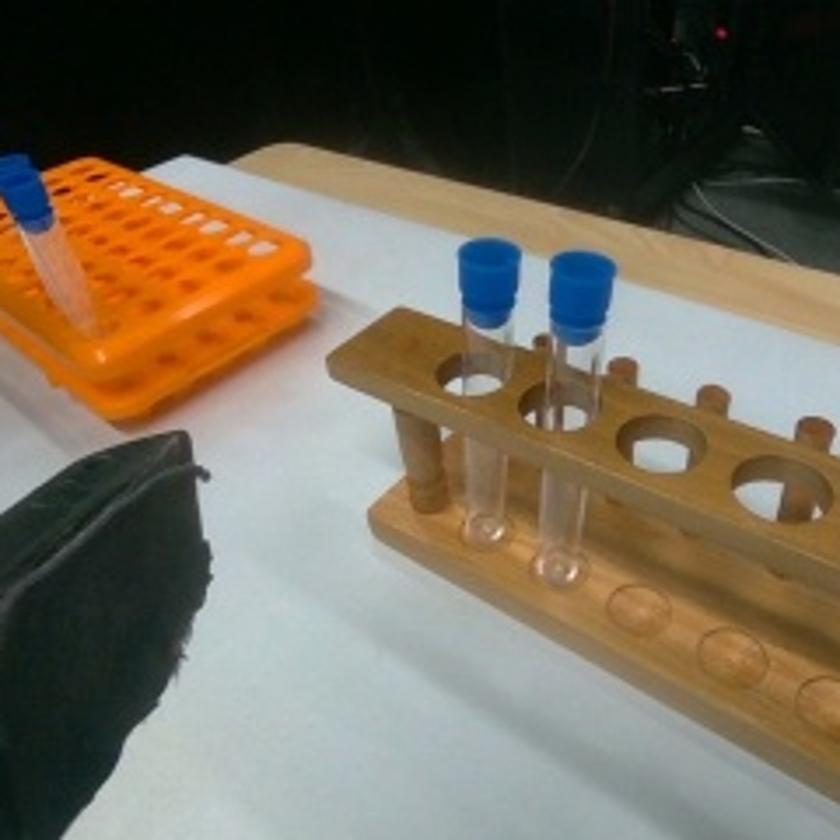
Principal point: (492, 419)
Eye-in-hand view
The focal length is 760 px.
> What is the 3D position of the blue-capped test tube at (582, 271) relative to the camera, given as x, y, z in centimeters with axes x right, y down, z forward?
(2.2, -3.5, 18.3)
